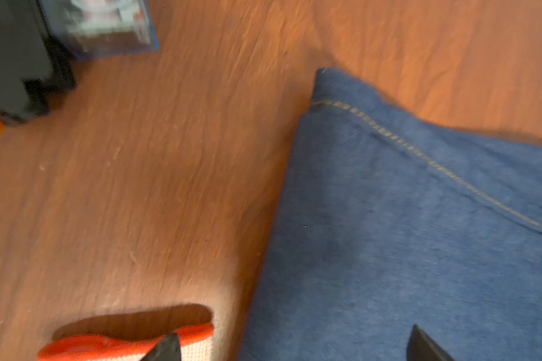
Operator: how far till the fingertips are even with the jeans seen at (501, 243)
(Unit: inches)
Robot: Around 4in to go.
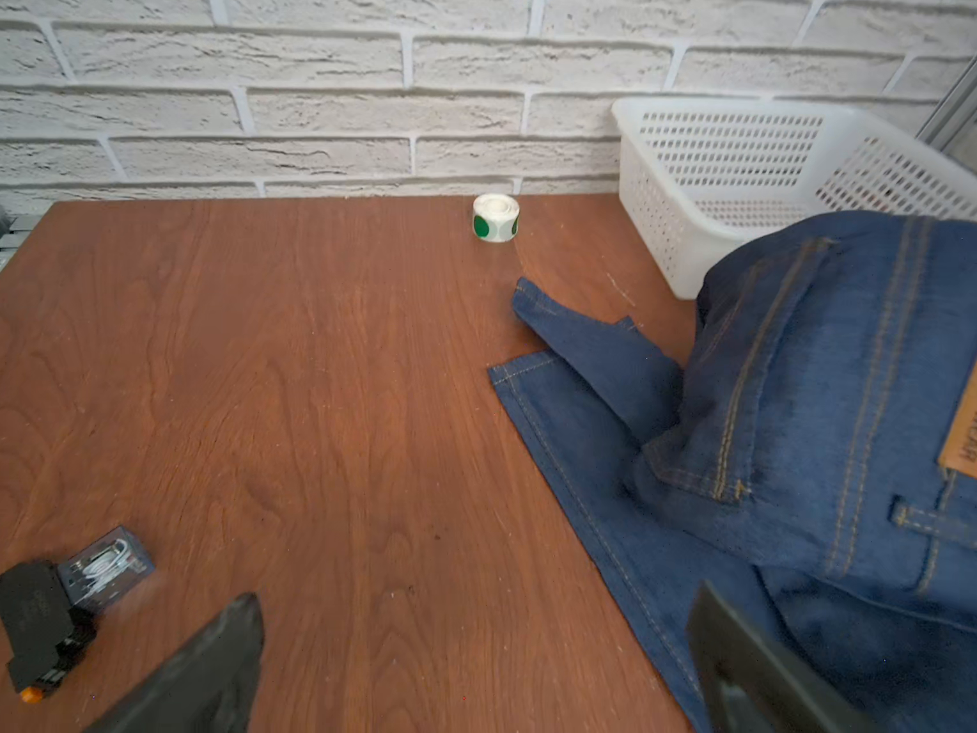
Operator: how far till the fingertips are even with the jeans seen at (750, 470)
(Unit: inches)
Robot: Around 5in to go.
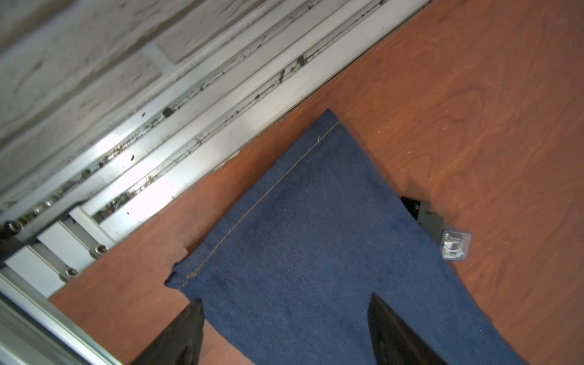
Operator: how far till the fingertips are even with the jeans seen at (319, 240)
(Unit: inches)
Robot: Around 3in to go.
